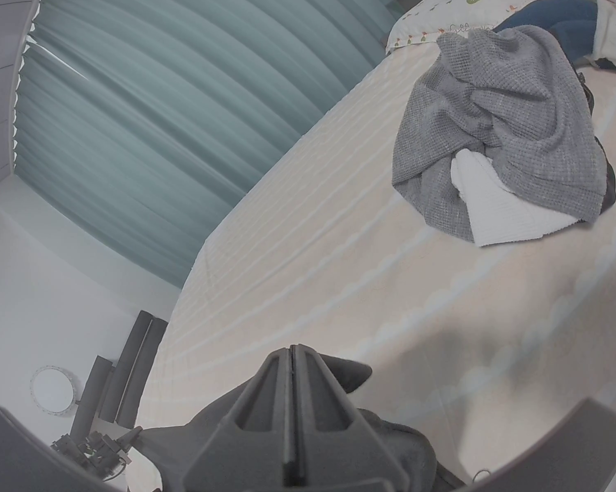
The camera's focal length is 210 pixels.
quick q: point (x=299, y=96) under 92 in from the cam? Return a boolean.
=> True
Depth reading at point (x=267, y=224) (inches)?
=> 24.7 in
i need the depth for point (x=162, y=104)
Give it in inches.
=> 39.4 in
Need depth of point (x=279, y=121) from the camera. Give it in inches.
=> 46.3 in
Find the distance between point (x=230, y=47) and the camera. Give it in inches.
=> 33.5 in
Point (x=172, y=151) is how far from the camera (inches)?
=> 48.3 in
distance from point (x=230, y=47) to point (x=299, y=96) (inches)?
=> 19.5 in
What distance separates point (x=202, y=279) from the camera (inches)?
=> 34.0 in
